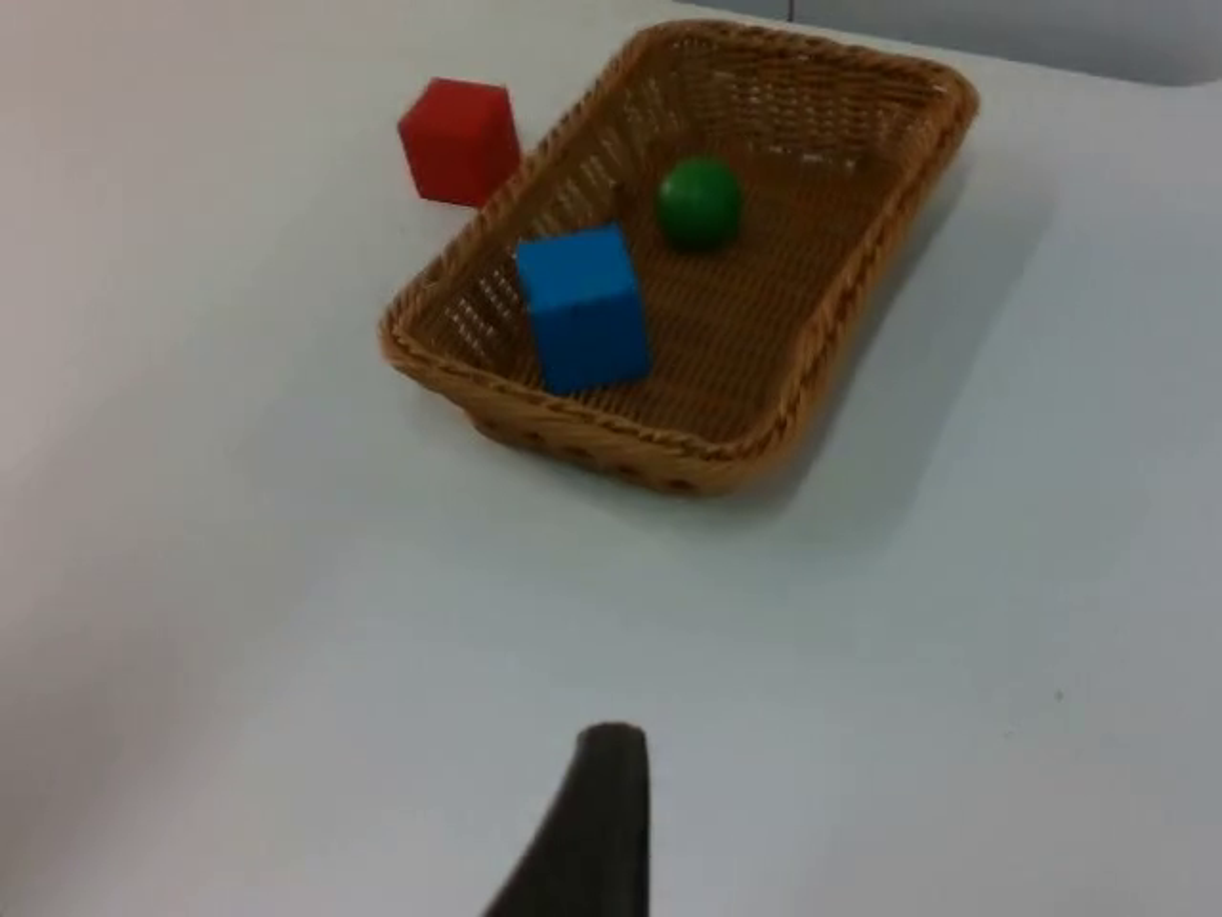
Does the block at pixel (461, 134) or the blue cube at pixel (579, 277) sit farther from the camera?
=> The block sits farther back.
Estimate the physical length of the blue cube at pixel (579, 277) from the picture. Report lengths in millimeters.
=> About 68 mm.
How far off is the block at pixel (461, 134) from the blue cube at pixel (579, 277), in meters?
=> 0.172 m
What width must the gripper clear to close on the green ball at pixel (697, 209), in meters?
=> Something like 0.043 m.
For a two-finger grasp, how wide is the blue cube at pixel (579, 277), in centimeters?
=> 4.8 cm wide.
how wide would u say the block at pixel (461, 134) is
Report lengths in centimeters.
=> I'd put it at 6.5 cm.
